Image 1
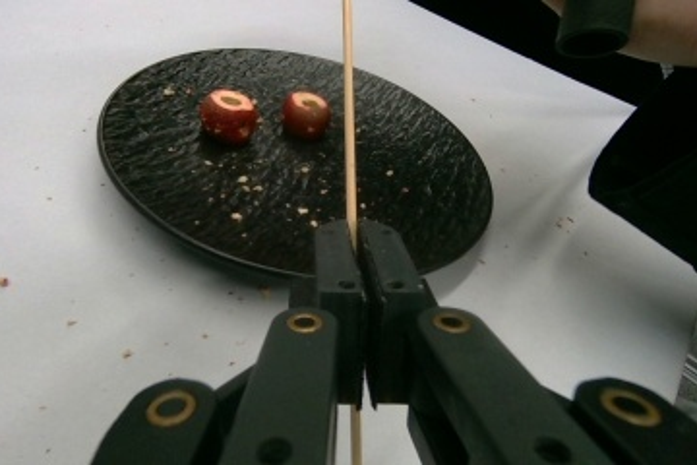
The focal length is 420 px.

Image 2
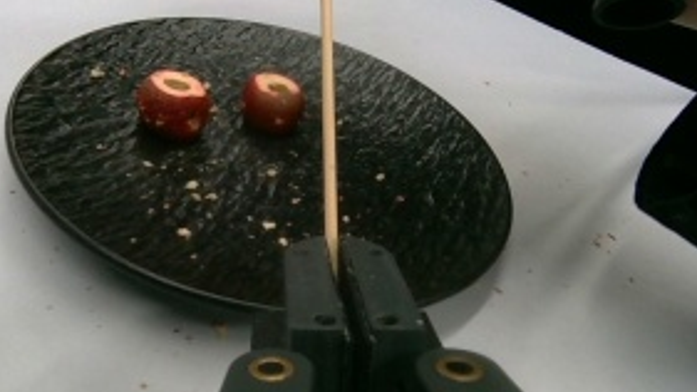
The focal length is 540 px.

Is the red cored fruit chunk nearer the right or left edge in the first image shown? left
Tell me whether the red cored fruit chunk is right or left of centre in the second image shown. left
